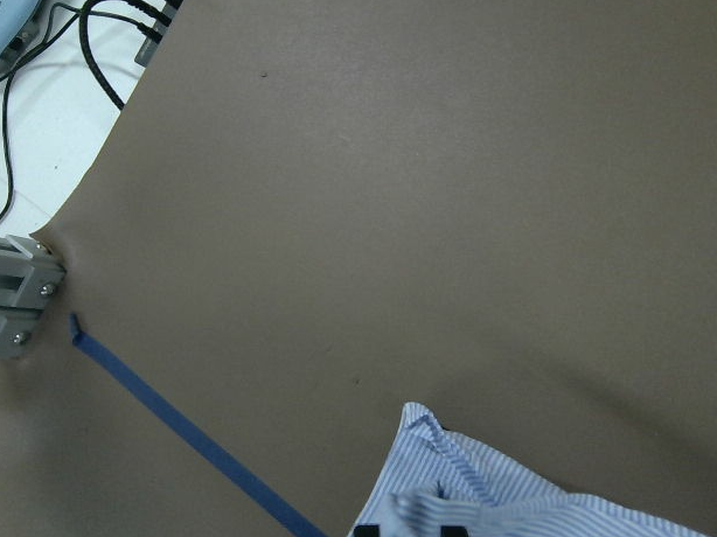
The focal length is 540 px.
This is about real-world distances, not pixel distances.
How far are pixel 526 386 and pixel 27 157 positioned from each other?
1.604ft

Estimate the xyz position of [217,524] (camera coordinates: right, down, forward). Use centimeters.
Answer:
(-7.1, 13.0, 27.5)

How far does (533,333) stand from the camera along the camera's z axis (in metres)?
0.238

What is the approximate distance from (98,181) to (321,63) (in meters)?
0.155

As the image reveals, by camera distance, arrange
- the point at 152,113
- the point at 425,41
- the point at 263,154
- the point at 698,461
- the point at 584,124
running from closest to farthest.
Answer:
the point at 698,461 → the point at 584,124 → the point at 425,41 → the point at 263,154 → the point at 152,113

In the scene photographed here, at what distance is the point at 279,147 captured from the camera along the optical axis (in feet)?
0.964

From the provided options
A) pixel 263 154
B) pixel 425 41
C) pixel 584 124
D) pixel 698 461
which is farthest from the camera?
pixel 263 154

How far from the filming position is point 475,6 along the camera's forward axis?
0.880ft

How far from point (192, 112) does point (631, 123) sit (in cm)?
23.3

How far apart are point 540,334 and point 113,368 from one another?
232 mm

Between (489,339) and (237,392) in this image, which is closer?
(489,339)

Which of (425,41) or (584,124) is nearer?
(584,124)

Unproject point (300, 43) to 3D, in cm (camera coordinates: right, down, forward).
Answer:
(-3.2, -12.4, 29.8)

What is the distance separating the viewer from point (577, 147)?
242 millimetres

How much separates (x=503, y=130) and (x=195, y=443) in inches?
8.77

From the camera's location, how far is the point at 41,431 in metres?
0.320

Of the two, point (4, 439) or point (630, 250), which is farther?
point (4, 439)

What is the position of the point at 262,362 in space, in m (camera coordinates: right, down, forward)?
(-0.050, 0.049, 0.279)

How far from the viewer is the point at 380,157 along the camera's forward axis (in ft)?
0.899

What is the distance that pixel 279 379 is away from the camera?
0.275 m

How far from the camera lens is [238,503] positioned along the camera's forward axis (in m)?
0.272

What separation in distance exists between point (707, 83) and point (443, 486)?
205mm

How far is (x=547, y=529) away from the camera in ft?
0.685
